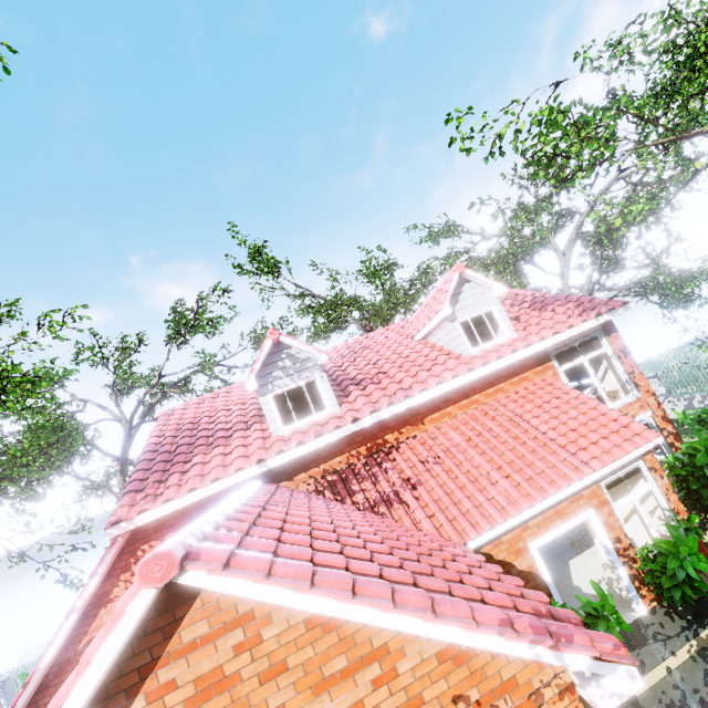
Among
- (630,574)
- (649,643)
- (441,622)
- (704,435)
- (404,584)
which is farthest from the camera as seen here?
(704,435)

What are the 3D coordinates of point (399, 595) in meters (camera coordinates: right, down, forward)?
(0.42, 2.23, 3.27)

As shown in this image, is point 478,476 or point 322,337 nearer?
point 478,476

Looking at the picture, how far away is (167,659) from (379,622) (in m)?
1.86

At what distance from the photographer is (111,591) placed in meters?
8.05

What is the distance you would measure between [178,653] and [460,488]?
649 cm

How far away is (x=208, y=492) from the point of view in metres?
8.25

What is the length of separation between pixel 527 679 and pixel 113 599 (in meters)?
8.83

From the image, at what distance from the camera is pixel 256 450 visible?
893 centimetres

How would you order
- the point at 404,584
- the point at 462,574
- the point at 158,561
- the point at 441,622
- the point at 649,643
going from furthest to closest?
the point at 649,643 > the point at 462,574 > the point at 404,584 > the point at 441,622 > the point at 158,561

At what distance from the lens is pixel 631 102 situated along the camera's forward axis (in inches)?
312

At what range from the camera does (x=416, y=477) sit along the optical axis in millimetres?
8609

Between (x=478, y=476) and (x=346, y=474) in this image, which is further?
(x=346, y=474)

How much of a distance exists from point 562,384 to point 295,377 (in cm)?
768

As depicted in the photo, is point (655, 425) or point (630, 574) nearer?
point (630, 574)

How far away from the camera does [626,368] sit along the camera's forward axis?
11266 millimetres

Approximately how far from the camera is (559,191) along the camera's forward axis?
30.3 ft

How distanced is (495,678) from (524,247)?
64.3ft

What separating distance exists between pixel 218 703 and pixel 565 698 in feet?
10.5

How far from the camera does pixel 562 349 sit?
11.2 metres

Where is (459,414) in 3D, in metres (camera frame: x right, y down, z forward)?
(3.04, 1.73, 10.17)

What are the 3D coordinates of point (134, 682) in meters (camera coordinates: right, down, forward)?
(-1.85, 2.76, 2.98)

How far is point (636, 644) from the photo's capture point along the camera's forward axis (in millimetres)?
6832
